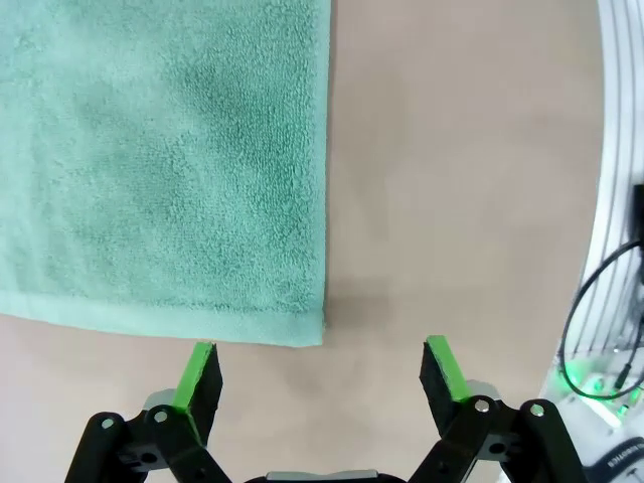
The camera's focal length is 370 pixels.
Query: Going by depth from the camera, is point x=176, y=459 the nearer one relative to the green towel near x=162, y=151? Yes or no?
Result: yes
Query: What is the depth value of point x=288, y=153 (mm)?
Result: 162
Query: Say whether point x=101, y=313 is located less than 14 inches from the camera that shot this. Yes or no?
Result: yes
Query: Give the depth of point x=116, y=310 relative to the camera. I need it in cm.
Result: 18.0
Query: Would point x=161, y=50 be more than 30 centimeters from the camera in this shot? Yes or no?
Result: no
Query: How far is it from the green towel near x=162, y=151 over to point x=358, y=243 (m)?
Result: 0.105
